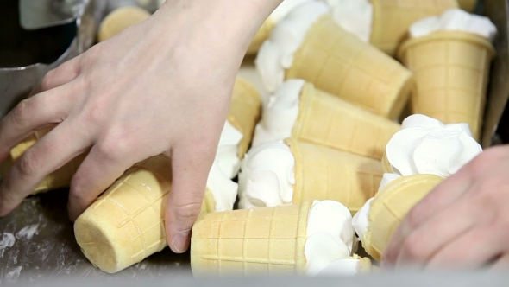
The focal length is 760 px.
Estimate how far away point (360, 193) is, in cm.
45.9
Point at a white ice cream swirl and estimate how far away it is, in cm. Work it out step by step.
Location: (455, 24)
Edge pixels: (410, 27), (494, 25)
Span in the image = √((494 − 410)² + (27 − 25)²) = 84 px
Physical span ≈ 6.2 cm
Depth = focal length × physical span ÷ span in the image = 760 × 6.2 ÷ 84 = 56.1 cm
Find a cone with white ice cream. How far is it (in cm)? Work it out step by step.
Location: (272, 240)
Edge pixels: (191, 249), (353, 232)
Span in the image = √((353 − 191)² + (249 − 232)²) = 163 px
Physical span ≈ 9.0 cm
Depth = focal length × physical span ÷ span in the image = 760 × 9.0 ÷ 163 = 42.0 cm
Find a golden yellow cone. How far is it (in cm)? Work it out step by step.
Location: (129, 217)
Edge pixels: (90, 260), (171, 170)
Span in the image = √((171 − 90)² + (260 − 170)²) = 121 px
Physical span ≈ 6.9 cm
Depth = focal length × physical span ÷ span in the image = 760 × 6.9 ÷ 121 = 43.3 cm
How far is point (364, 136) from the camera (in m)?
0.496
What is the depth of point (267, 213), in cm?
42.6
